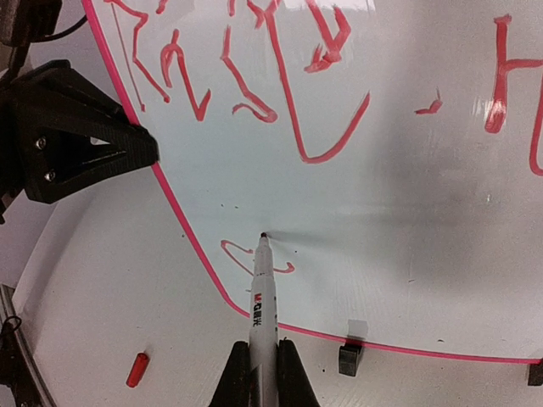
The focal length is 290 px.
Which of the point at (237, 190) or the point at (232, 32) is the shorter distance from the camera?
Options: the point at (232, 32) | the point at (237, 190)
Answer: the point at (232, 32)
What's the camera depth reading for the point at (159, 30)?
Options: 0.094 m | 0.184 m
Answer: 0.094 m
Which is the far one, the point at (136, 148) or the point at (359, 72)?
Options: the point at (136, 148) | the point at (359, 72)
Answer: the point at (136, 148)
